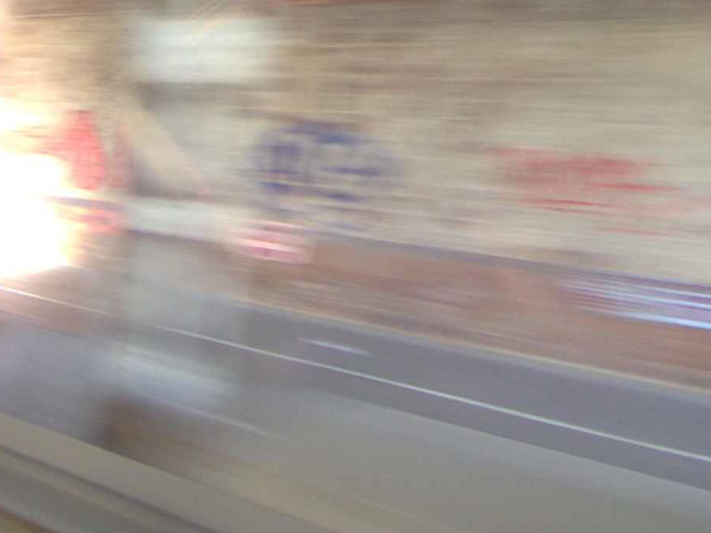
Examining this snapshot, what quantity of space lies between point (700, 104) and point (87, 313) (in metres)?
6.75

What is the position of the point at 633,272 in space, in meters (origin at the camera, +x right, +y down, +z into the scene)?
(2.84, 0.06, 8.06)

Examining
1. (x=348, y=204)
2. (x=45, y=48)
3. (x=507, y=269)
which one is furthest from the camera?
(x=45, y=48)

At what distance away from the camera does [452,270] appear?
8839mm

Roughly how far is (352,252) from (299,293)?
910 mm

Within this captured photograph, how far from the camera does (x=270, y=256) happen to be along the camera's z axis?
1005 cm

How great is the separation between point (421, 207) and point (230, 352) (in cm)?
332

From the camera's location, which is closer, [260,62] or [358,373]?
[358,373]

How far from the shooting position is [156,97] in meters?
2.89

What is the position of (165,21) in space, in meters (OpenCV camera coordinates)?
(-0.71, -0.88, 2.83)

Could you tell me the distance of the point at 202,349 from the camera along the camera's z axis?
685 cm

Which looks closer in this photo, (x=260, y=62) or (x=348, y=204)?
(x=348, y=204)

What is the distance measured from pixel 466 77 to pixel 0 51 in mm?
8632

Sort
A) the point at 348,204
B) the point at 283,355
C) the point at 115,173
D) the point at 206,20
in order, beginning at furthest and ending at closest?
the point at 348,204 > the point at 283,355 > the point at 206,20 > the point at 115,173

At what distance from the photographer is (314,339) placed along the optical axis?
8158mm

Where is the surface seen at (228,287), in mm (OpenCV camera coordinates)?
(-1734, 277, 10377)

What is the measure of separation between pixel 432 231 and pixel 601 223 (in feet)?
6.28

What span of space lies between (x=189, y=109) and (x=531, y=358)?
6014 mm

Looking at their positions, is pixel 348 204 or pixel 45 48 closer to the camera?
pixel 348 204

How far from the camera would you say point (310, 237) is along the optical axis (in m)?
9.78

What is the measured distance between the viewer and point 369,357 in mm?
7435

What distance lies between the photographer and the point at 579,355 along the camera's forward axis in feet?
26.9

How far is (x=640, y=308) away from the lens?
26.0ft
